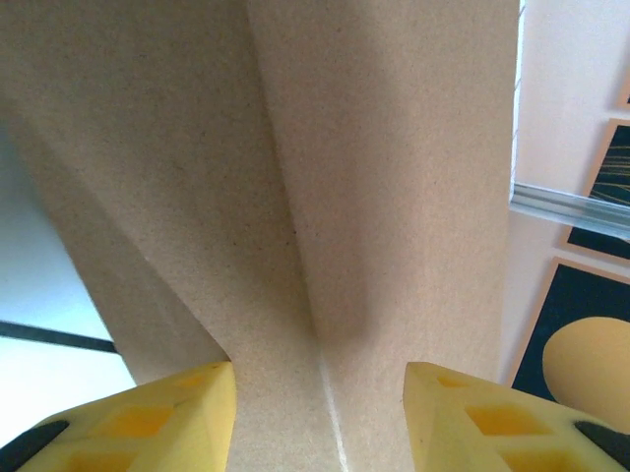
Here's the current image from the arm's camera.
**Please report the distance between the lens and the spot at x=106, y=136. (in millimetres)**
76

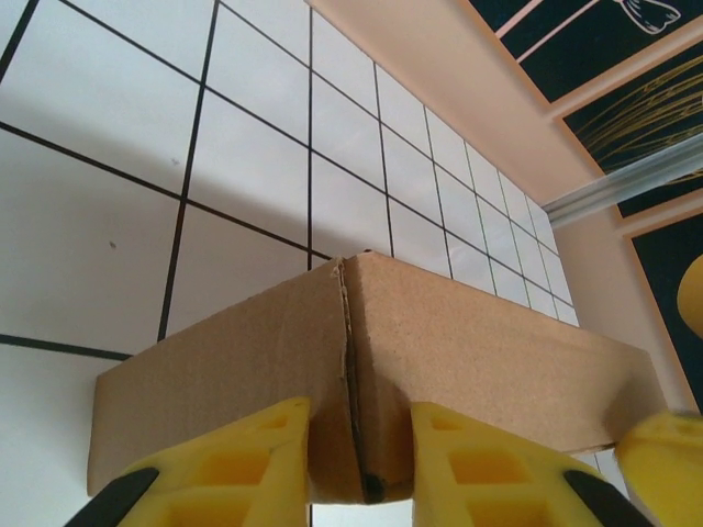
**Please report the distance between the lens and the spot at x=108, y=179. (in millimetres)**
234

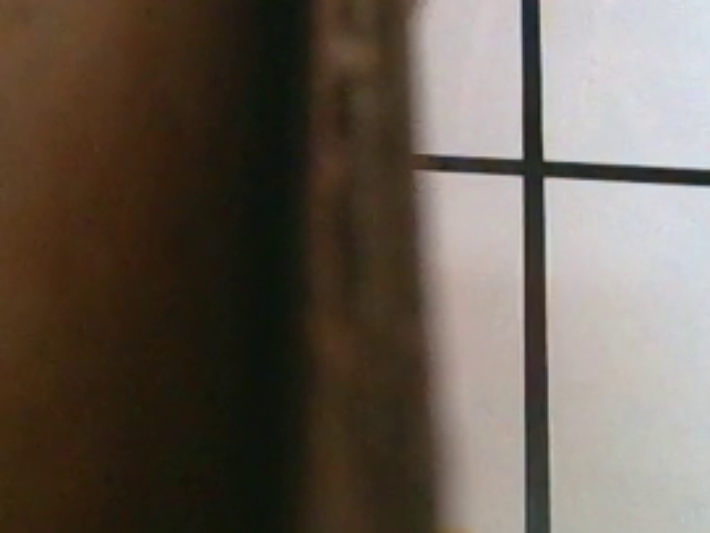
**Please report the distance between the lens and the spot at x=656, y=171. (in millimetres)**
209

